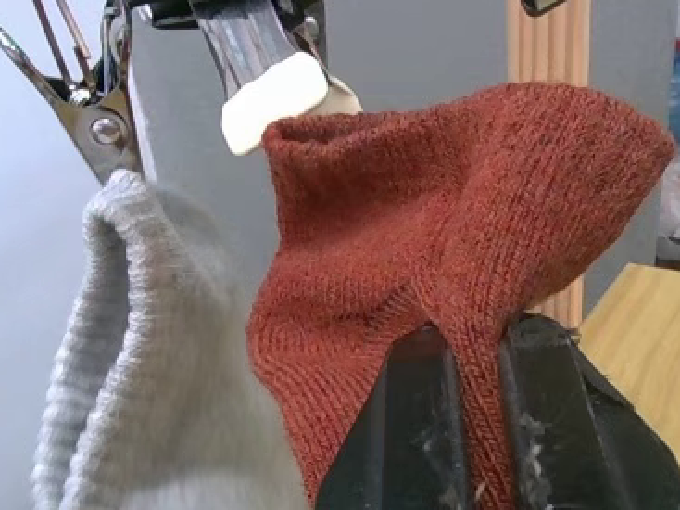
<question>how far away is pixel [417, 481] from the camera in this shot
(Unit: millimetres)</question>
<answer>67 millimetres.</answer>
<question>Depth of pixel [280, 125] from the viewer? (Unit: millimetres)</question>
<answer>Close to 129 millimetres.</answer>
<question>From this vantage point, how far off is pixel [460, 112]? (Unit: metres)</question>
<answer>I'd estimate 0.111 metres.</answer>
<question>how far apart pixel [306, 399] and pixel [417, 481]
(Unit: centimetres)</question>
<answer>I'd say 4.6 centimetres.</answer>
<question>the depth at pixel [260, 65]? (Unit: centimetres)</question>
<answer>13.9 centimetres.</answer>
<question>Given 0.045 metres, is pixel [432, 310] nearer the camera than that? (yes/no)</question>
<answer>no</answer>
